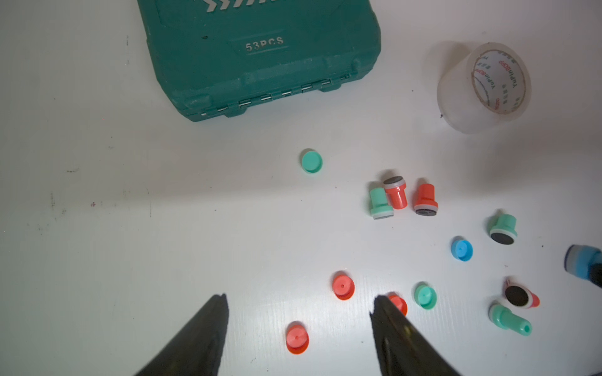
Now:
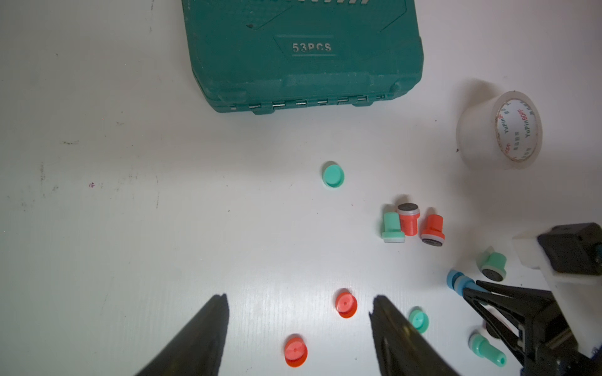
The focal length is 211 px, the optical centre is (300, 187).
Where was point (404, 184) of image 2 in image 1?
[387, 158]
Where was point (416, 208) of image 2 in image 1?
[400, 179]
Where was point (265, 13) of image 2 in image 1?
[217, 23]
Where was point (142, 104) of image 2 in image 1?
[127, 127]
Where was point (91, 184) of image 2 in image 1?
[93, 204]
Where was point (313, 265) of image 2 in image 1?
[304, 251]
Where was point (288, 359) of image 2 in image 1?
[290, 347]
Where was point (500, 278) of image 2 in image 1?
[511, 241]
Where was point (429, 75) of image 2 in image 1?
[397, 47]
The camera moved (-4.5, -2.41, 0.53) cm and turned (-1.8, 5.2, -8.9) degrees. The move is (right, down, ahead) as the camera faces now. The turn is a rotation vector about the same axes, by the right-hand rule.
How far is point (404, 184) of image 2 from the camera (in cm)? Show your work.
Same point in image 1: (387, 158)
Lens distortion: small
Without the rotation = (387, 158) rotated by (1.8, -5.2, 8.9) degrees = (369, 164)
Parallax in x = 369 − 404 = -35 px
Pixels from centre = 369 − 300 = 69 px
Depth = (focal length × move right − pixels from centre × move ahead) ÷ parallax = (211 × (-4.5) − 69 × 0.53) ÷ (-35) = (-949.5 − 36.57) ÷ (-35) = -986.07 ÷ (-35) = 28.2 cm
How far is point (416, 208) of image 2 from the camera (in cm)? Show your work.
Same point in image 1: (400, 179)
Lens distortion: small
Without the rotation = (400, 179) rotated by (1.8, -5.2, 8.9) degrees = (378, 186)
Parallax in x = 378 − 416 = -38 px
Pixels from centre = 378 − 300 = 78 px
Depth = (focal length × move right − pixels from centre × move ahead) ÷ parallax = (211 × (-4.5) − 78 × 0.53) ÷ (-38) = (-949.5 − 41.34) ÷ (-38) = -990.84 ÷ (-38) = 26.1 cm
